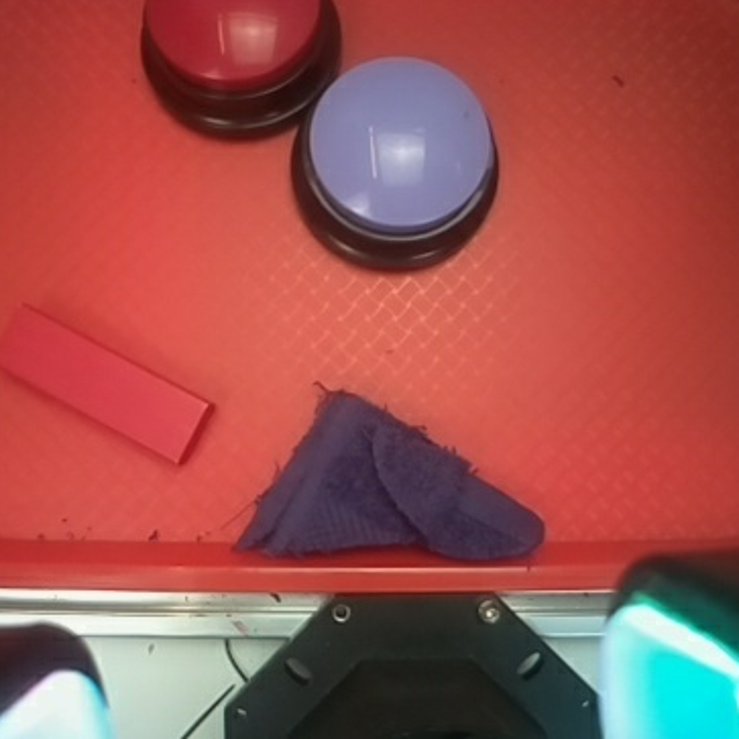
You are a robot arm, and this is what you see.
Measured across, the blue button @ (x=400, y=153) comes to 8 cm.
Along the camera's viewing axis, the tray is 29 cm out.
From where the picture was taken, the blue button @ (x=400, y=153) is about 26 cm away.
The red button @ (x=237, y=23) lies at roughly 26 cm from the camera.
